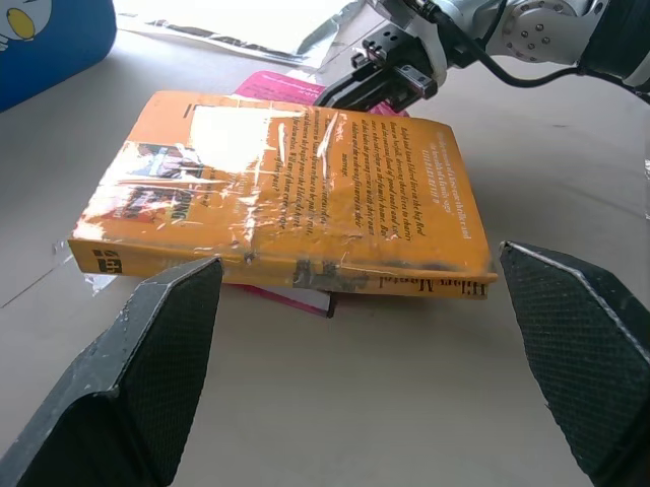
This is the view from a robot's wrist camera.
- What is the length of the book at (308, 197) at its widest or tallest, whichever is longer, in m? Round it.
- 0.21 meters
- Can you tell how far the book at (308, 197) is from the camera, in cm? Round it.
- 22 centimeters
